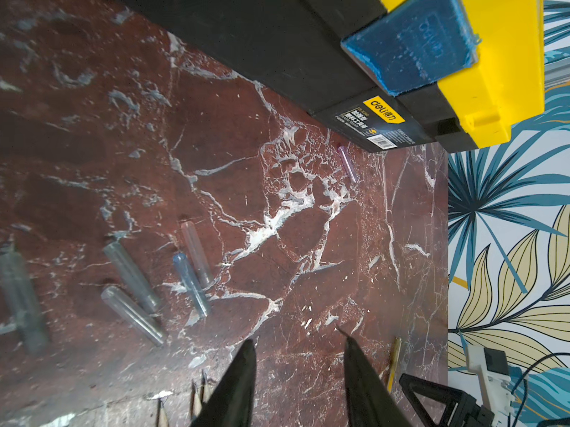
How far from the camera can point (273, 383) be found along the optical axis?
0.750ft

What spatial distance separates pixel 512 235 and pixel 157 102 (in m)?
0.725

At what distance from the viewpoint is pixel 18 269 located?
129mm

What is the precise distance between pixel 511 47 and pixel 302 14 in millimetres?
117

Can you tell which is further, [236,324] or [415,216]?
[415,216]

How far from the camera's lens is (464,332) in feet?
1.933

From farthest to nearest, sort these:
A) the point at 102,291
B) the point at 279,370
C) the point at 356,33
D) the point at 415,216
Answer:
the point at 415,216
the point at 279,370
the point at 102,291
the point at 356,33

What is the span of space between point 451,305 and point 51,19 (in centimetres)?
81.7

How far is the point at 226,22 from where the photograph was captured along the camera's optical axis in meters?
0.151

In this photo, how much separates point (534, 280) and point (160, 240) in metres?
0.724

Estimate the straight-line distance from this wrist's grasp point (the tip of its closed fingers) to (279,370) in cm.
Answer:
16.6

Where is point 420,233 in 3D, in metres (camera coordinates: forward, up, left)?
(0.467, -0.037, -0.274)

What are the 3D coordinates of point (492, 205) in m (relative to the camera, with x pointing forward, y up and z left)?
(0.558, 0.019, -0.513)

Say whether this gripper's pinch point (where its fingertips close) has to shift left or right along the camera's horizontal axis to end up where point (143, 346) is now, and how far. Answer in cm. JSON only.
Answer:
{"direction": "left", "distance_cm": 9.8}

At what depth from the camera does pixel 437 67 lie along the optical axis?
13.8cm

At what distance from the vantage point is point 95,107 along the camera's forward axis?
0.491 ft

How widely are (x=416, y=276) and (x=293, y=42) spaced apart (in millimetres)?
444

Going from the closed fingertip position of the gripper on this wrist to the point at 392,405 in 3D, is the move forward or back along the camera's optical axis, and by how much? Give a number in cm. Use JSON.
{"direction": "back", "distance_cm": 3.4}

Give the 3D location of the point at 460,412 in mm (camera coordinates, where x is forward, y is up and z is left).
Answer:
(283, -230, -217)

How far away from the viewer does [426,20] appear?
11.2 cm

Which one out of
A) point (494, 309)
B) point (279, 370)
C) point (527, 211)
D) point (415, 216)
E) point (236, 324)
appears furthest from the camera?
point (494, 309)

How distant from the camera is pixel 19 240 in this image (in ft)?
0.426

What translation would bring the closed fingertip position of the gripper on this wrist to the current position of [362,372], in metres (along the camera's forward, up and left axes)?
(-0.022, 0.004, -0.018)

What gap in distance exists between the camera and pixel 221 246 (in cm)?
19.9

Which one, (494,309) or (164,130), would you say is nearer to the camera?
(164,130)

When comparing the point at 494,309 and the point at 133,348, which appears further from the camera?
the point at 494,309

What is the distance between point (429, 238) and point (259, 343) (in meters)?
0.441
